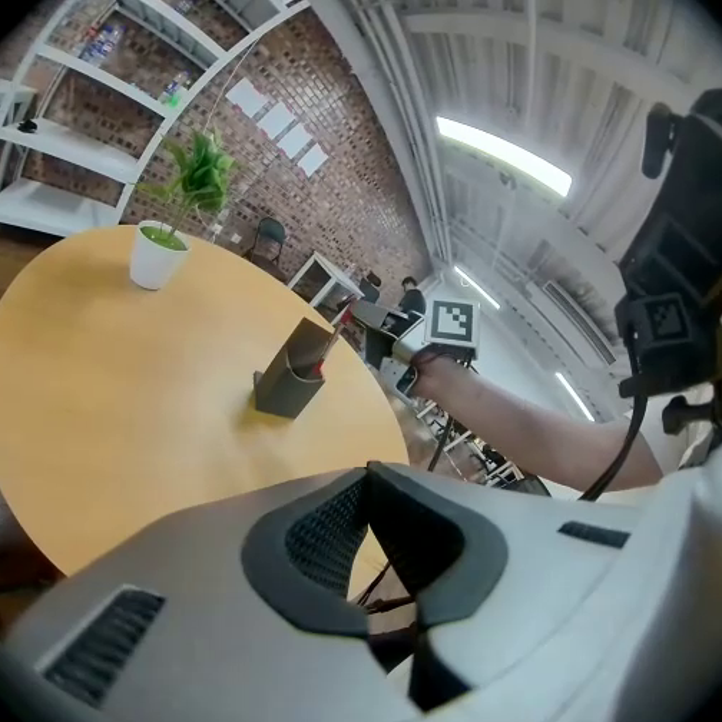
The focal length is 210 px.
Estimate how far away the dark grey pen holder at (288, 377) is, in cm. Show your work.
Physical span ≈ 17.6 cm
Opposite edges: (263, 410), (329, 332)
Span in the image = sqrt((329 - 263)^2 + (410 - 332)^2) = 102 px
Distance from the camera = focal length * physical span / span in the image = 210 * 17.6 / 102 = 36.2 cm
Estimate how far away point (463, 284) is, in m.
4.18
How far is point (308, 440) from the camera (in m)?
0.38
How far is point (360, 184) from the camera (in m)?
2.17
